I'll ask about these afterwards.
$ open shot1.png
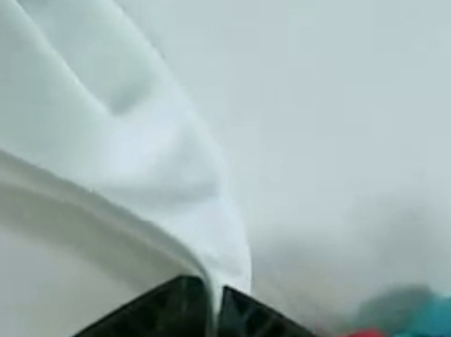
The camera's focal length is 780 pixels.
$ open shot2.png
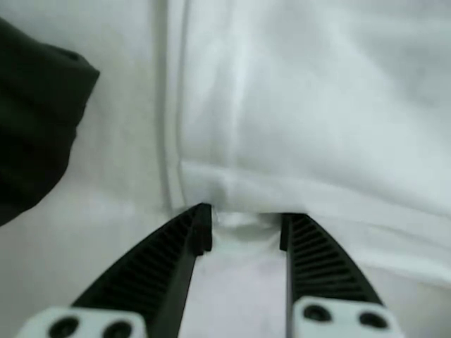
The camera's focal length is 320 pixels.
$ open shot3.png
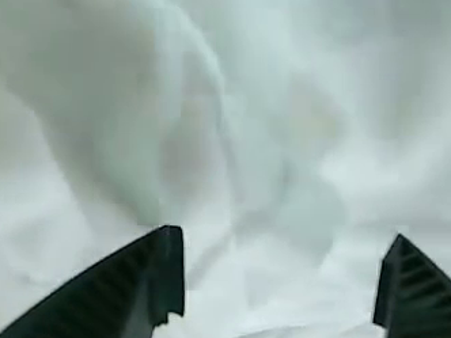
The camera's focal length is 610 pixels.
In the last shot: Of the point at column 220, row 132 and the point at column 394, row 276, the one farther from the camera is the point at column 220, row 132.
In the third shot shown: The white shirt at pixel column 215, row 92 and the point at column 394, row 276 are 6.9 centimeters apart.
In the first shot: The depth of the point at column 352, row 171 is 27.7 centimeters.
